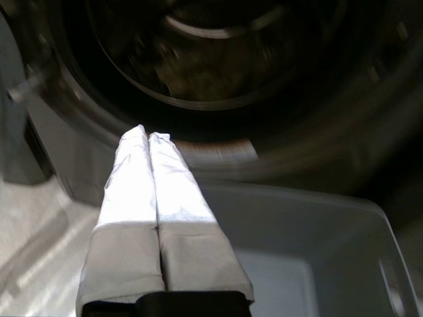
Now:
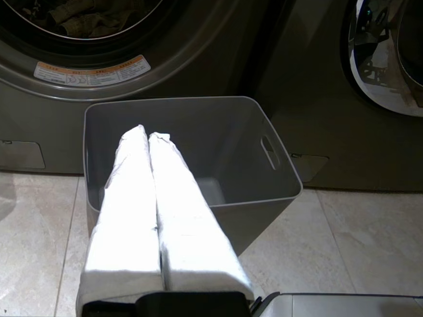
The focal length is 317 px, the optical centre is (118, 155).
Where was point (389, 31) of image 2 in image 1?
out of view
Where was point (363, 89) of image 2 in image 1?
out of view
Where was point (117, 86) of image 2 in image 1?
[215, 165]
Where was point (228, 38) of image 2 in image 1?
[364, 149]
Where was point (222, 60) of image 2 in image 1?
[350, 166]
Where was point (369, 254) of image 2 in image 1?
out of view
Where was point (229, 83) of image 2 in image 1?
[352, 187]
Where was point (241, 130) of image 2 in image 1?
[355, 234]
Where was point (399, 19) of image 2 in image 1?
out of view
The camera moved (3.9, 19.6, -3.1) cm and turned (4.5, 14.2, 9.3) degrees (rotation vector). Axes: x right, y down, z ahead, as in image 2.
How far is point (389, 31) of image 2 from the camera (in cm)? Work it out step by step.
In image 1: out of view, so can't triangulate
Depth ≈ 50.7 cm
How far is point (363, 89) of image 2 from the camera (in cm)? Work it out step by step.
In image 1: out of view, so can't triangulate
Depth ≈ 59.5 cm
